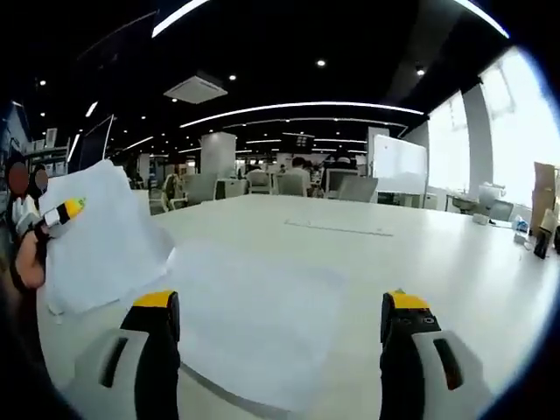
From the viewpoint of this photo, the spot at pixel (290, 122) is 203.9in away.
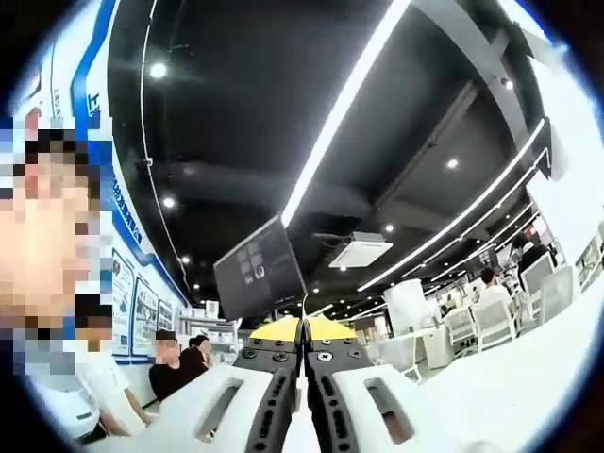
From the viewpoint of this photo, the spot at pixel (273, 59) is 57.5in away.
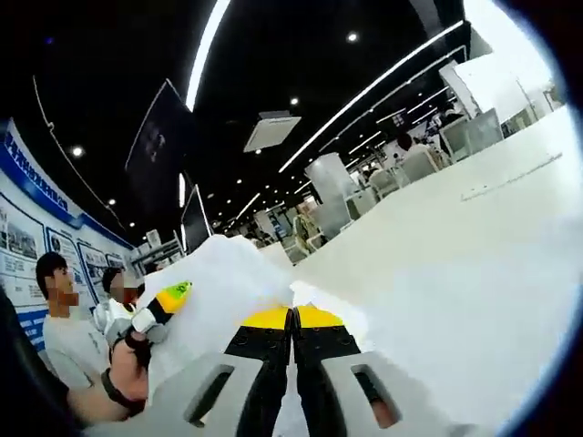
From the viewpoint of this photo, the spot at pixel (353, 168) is 213.6in away.
